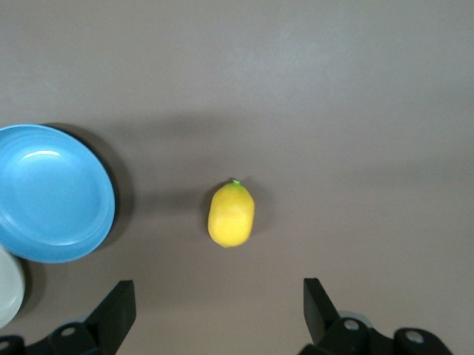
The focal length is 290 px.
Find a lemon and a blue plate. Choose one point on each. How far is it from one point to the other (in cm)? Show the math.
Lemon: at (232, 206), depth ≈ 35.4 cm
Blue plate: at (58, 200), depth ≈ 40.2 cm
Difference in the image plane ≈ 24.8 cm
Depth difference = 40.2 - 35.4 = 4.8 cm
Total distance = sqrt(difference in the image plane^2 + depth difference^2) = sqrt(24.8^2 + 4.8^2) = 25.3 cm
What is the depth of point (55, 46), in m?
0.356
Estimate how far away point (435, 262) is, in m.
0.440
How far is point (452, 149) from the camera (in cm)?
39.1
